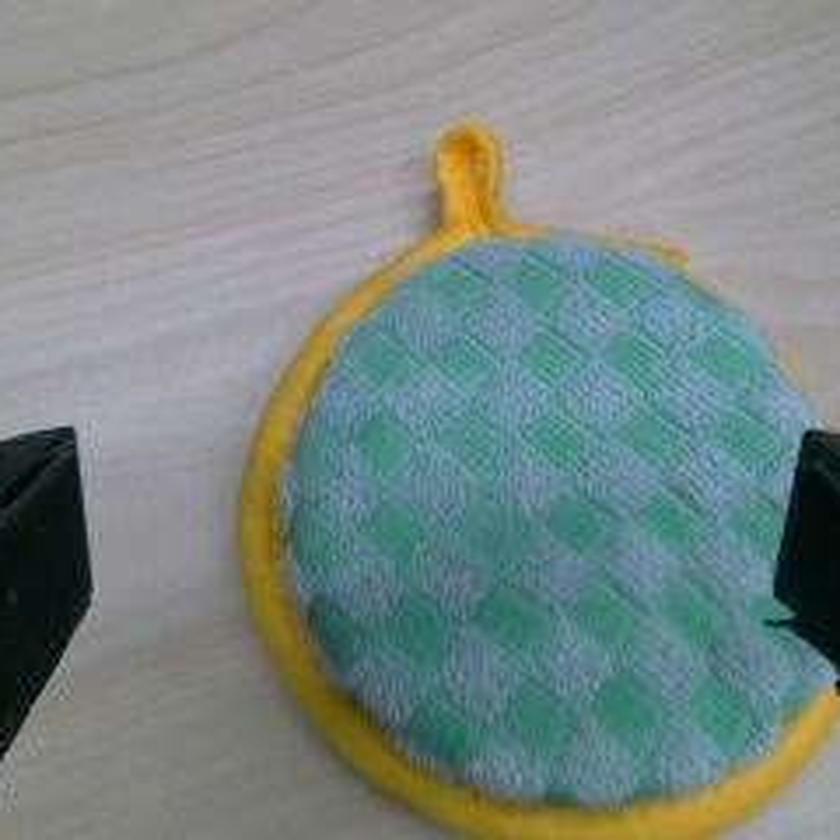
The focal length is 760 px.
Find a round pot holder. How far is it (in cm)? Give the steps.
Location: (540, 414)
Edges: (296, 361), (831, 726)
Size in pixels = √((831 − 296)² + (726 − 361)²) = 648 px
Physical size ≈ 12.1 cm
Distance = focal length × physical size / size in pixels = 760 × 12.1 / 648 = 14.2 cm
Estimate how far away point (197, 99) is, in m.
0.20
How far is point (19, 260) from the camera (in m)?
0.18
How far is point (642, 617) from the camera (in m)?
0.13
